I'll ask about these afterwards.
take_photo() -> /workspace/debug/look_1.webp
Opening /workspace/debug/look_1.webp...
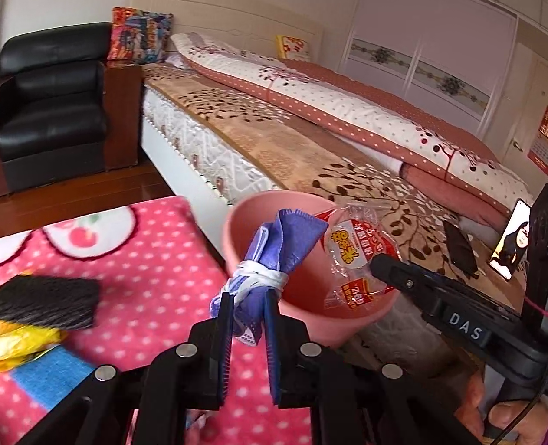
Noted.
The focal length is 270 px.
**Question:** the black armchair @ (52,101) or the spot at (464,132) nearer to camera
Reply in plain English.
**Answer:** That's the black armchair @ (52,101).

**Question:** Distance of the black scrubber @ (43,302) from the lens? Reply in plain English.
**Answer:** Close to 136 mm.

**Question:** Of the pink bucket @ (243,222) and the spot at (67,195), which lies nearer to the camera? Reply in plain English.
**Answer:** I'd say the pink bucket @ (243,222).

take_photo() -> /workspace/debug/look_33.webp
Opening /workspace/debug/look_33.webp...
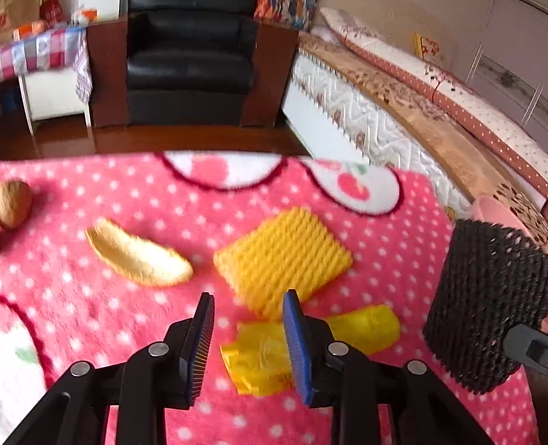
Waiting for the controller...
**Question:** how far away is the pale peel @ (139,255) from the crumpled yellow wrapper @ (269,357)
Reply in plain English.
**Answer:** Somewhere around 92 mm.

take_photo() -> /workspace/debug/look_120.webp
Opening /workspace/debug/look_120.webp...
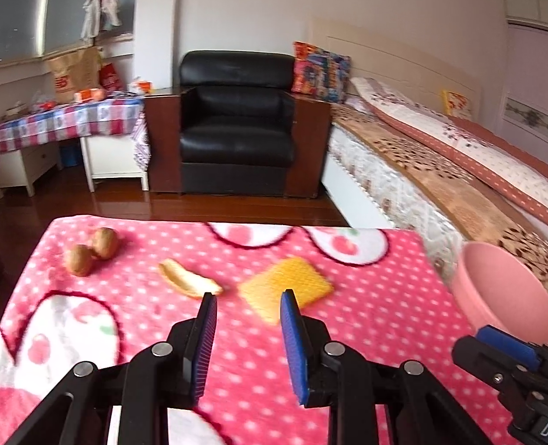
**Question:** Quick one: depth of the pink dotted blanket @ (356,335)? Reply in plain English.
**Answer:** Roughly 229 mm from the viewpoint.

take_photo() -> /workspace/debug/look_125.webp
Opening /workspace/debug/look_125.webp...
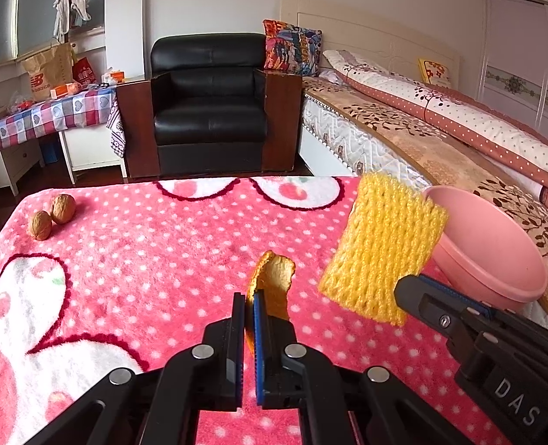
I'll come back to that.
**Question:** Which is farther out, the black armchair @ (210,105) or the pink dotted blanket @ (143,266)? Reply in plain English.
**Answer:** The black armchair is the more distant one.

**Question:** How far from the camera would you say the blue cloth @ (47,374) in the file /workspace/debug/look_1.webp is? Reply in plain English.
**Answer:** Roughly 125 mm from the viewpoint.

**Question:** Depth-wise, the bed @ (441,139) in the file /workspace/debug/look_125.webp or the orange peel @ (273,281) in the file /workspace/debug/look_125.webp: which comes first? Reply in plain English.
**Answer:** The orange peel sits closer.

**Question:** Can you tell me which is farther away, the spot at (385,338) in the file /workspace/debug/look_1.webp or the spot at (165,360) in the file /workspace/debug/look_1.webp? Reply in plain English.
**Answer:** I think the spot at (385,338) in the file /workspace/debug/look_1.webp.

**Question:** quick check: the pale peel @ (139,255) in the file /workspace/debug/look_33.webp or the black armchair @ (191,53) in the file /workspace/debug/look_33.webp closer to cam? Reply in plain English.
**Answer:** It looks like the pale peel is nearer.

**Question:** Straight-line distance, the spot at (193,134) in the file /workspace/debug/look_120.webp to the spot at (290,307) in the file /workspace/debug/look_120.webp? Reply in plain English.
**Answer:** Around 1243 mm.

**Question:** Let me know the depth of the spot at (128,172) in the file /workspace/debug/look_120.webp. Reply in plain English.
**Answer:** Somewhere near 1287 mm.

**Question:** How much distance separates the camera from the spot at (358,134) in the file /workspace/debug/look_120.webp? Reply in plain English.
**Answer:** Estimated at 1014 mm.

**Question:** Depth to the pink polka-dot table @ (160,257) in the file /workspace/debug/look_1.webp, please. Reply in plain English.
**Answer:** Somewhere near 265 mm.

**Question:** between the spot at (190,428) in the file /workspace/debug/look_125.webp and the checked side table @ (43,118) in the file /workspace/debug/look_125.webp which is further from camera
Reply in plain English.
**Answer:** The farther one is the checked side table @ (43,118) in the file /workspace/debug/look_125.webp.

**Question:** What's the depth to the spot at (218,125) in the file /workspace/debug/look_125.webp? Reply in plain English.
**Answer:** The depth is 1201 mm.

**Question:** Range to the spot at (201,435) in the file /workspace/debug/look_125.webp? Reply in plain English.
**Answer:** 116 mm from the camera.

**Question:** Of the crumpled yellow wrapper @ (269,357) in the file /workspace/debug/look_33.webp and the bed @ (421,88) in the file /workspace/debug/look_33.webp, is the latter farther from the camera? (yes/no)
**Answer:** yes

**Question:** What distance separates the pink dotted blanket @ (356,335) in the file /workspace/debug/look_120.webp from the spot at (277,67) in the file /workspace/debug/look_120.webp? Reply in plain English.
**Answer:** I'd say 1683 mm.

